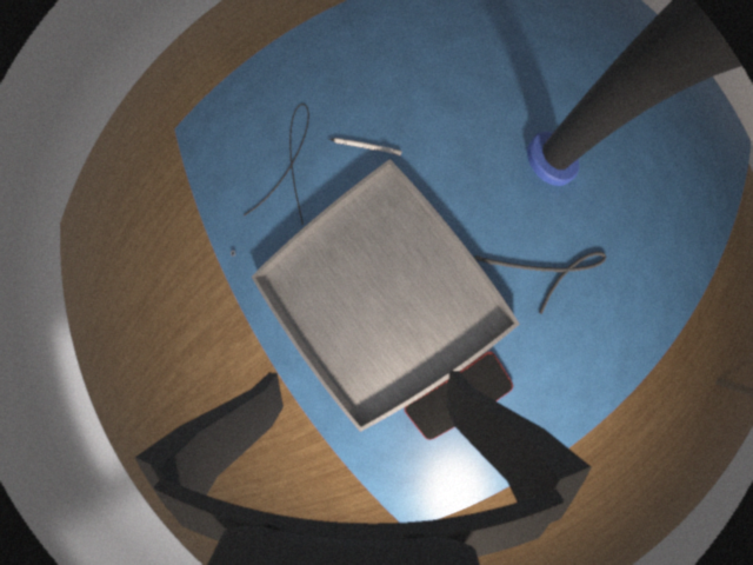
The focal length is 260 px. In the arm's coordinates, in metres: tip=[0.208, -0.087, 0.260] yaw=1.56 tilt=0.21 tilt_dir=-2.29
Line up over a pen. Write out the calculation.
Pen: pixel (366, 146)
Where the gripper would land: (399, 328)
Gap right in the picture ≈ -0.042 m
Gap up in the picture ≈ 0.275 m
Picture right, in the arm's axes = (cos(yaw), sin(yaw)) = (cos(1.56), sin(1.56)) = (0.011, 1.000)
Picture up, in the arm's axes = (-sin(yaw), cos(yaw)) = (-1.000, 0.011)
Move = gap right × picture right + gap up × picture up = -0.042 × (0.011, 1.000) + 0.275 × (-1.000, 0.011) = (-0.275, -0.039) m
Target = tip + move = (0.208, -0.087) + (-0.275, -0.039) = (-0.067, -0.126) m
Length of the move = √((-0.275)² + (-0.039)²) = 0.278 m
Already lined up (within 0.02 m)? 0.278 ≥ 0.02, so no
